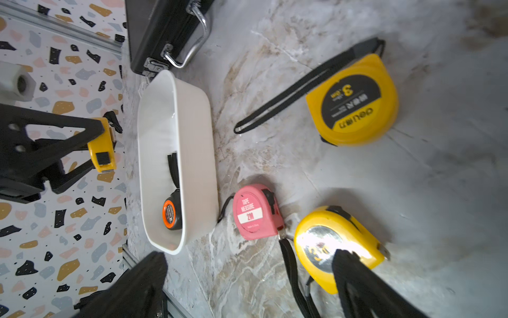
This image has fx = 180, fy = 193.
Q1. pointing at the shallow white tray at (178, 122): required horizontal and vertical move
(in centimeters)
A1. Left by 9.4 centimeters / up by 2.3 centimeters

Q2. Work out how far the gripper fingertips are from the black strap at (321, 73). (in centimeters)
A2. 15.8 centimeters

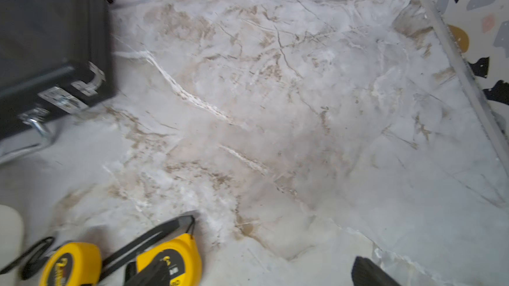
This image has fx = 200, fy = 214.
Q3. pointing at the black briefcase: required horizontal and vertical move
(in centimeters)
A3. Left by 25.4 centimeters / up by 6.4 centimeters

